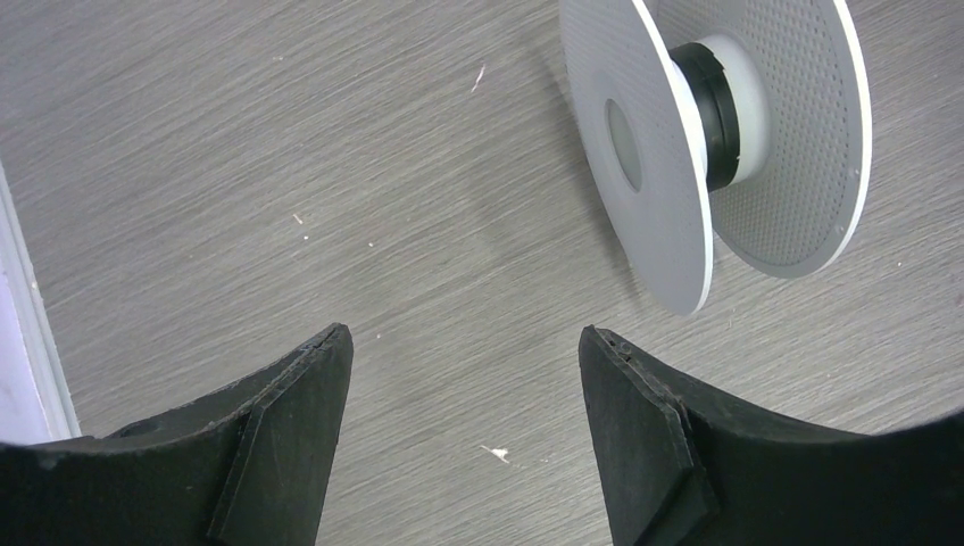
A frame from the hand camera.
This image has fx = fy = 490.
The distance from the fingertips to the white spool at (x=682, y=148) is 108 millimeters.
